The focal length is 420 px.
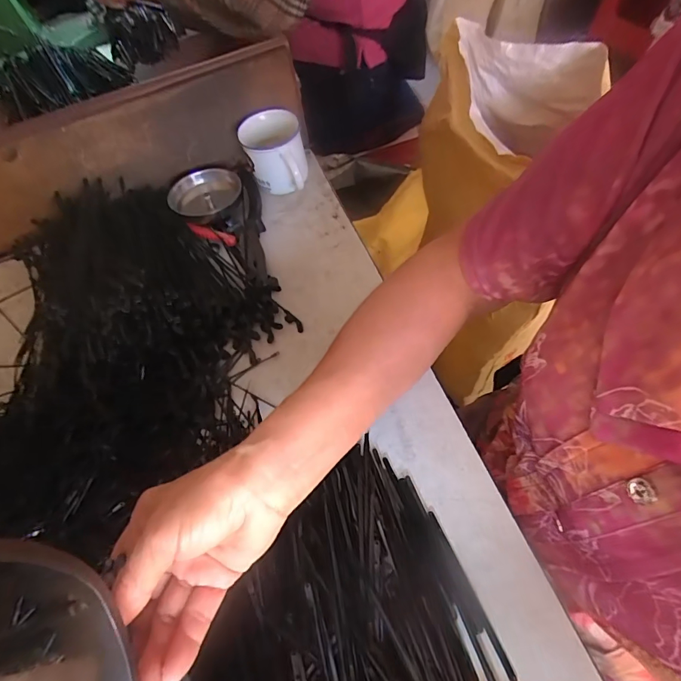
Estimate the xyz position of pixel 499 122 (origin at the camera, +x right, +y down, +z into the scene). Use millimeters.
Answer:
(287, -394, 757)

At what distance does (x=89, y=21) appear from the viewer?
770mm

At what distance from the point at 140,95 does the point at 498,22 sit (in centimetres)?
232.6

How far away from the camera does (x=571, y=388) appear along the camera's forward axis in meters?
0.231

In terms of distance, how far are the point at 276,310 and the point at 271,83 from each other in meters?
0.264

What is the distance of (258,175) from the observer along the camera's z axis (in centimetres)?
46.3

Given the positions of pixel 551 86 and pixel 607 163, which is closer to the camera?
pixel 607 163

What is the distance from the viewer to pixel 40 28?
0.747 meters

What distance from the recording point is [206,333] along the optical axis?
0.381m

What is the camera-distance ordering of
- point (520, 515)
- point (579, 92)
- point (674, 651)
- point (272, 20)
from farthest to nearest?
point (579, 92)
point (272, 20)
point (520, 515)
point (674, 651)

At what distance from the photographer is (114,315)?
35.6cm

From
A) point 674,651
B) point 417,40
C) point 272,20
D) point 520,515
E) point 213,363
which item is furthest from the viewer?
point 417,40

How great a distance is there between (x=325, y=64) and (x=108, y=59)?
380 mm

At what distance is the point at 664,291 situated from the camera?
0.589 feet

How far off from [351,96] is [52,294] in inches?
27.70

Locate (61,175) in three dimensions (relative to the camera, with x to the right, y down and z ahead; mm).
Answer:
(-303, -178, 453)

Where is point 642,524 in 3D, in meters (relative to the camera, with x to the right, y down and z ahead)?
(0.147, 0.090, 0.204)

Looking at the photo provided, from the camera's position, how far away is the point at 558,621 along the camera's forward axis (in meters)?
0.254

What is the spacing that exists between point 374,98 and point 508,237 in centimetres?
75.9

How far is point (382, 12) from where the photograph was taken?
80.8cm

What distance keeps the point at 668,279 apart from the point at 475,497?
187 mm

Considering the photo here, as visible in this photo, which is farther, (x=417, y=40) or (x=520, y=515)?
(x=417, y=40)

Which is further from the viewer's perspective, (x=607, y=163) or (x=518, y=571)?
(x=518, y=571)
